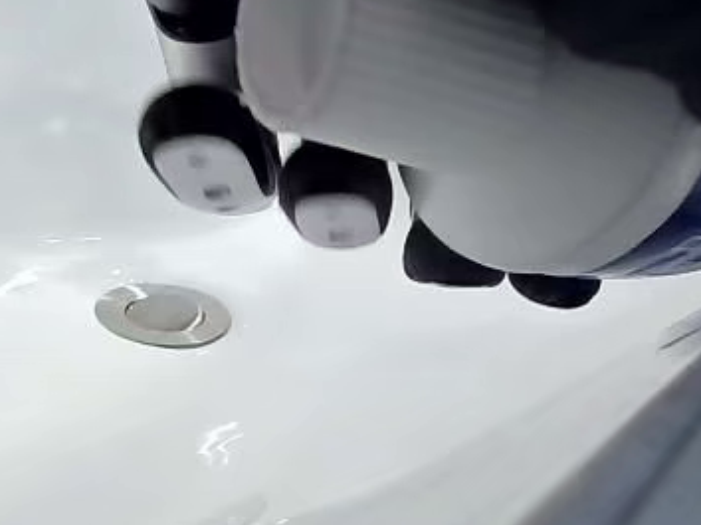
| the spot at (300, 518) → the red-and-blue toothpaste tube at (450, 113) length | 10.7 cm |
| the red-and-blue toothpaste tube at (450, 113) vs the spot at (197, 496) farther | The spot at (197, 496) |
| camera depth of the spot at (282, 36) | 6.4 cm |
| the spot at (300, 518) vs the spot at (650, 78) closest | The spot at (650, 78) |
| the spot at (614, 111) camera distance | 6.0 cm |
